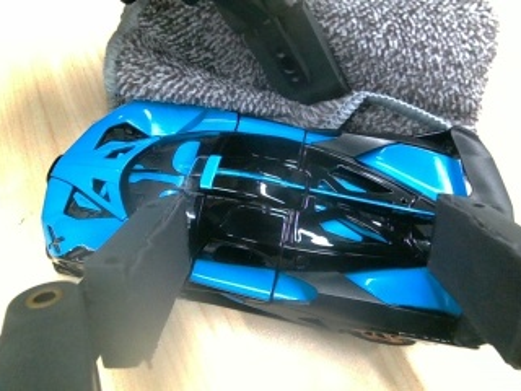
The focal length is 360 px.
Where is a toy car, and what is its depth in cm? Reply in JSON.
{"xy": [310, 209], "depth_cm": 10.2}
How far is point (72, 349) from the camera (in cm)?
5.1
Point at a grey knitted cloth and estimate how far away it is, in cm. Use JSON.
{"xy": [414, 46], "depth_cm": 12.3}
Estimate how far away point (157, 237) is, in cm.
7.4
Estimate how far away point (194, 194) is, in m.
0.098
